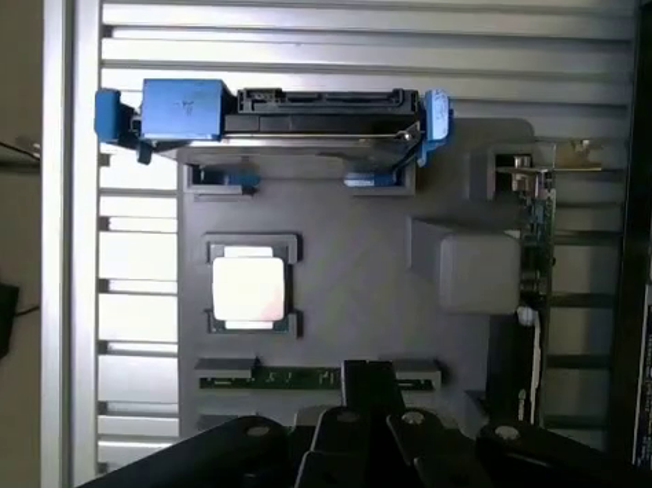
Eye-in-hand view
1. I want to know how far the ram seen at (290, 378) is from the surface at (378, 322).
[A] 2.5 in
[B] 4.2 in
[A] 2.5 in
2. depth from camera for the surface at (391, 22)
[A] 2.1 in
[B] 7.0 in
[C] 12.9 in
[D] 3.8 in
[C] 12.9 in
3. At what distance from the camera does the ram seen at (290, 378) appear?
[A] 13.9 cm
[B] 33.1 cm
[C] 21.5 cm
[B] 33.1 cm
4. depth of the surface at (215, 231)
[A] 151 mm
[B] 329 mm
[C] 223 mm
[B] 329 mm
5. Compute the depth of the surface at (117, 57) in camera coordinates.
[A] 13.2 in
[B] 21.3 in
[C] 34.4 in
[A] 13.2 in
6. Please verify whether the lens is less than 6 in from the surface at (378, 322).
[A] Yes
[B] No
[B] No
